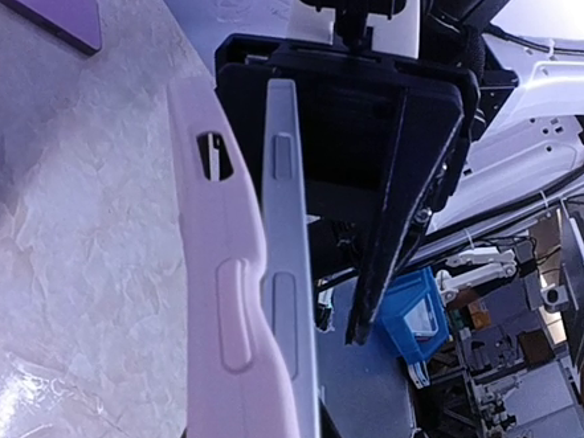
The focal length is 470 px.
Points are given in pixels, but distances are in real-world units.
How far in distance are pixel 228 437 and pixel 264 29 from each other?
1.946ft

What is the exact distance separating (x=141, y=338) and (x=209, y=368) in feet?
0.666

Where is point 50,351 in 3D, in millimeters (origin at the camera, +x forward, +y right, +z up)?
(187, -107, -62)

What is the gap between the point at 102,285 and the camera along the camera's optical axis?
23.8cm

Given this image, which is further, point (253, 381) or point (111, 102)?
point (111, 102)

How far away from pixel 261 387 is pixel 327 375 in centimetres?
45.5

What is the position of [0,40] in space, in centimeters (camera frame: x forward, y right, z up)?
(21.7, -16.6, 10.1)

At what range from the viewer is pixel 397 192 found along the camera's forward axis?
13.3 centimetres

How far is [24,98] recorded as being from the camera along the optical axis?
224 millimetres

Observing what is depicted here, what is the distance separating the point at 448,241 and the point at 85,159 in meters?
0.634

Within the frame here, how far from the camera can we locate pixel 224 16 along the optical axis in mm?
569

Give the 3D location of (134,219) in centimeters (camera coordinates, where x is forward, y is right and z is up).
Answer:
(28.8, -10.0, -0.1)

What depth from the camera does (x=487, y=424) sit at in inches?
120.52

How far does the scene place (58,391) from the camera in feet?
0.595

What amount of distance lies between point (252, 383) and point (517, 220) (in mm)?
764

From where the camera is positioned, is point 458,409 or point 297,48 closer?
point 297,48

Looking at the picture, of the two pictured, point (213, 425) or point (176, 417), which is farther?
point (176, 417)

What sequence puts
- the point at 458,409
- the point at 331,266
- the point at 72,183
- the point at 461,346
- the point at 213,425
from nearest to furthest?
the point at 213,425 < the point at 72,183 < the point at 331,266 < the point at 458,409 < the point at 461,346

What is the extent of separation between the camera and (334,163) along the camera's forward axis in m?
0.172

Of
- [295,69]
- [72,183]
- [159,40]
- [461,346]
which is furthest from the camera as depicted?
[461,346]

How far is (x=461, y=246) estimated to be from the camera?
0.754 meters

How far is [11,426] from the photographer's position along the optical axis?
15.0 cm

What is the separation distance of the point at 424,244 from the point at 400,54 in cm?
64.8
